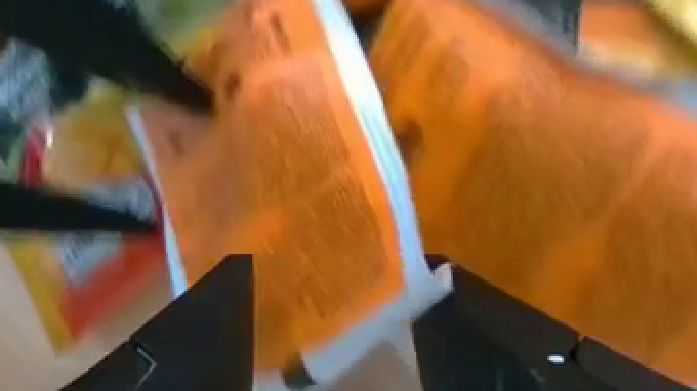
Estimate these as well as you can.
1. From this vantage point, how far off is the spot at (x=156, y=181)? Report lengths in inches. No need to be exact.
6
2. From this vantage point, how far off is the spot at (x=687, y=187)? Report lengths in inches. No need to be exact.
4
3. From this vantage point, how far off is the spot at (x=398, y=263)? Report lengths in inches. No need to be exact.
4
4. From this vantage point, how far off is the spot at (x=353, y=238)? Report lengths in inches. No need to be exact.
4
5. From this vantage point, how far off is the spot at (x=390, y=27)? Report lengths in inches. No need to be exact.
5
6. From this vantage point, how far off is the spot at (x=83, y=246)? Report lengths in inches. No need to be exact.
6
